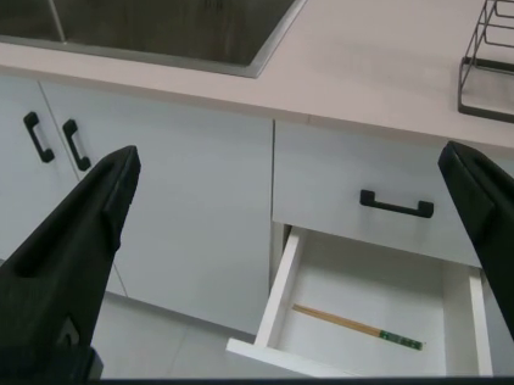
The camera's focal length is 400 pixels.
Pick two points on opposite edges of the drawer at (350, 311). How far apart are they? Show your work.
True size ≈ 32.4 cm
Edges: (271, 294), (487, 342)
Apparent size = √((487 − 271)² + (342 − 294)²) = 221 px
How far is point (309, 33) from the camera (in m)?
0.711
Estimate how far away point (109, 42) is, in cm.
103.2
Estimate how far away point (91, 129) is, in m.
0.663
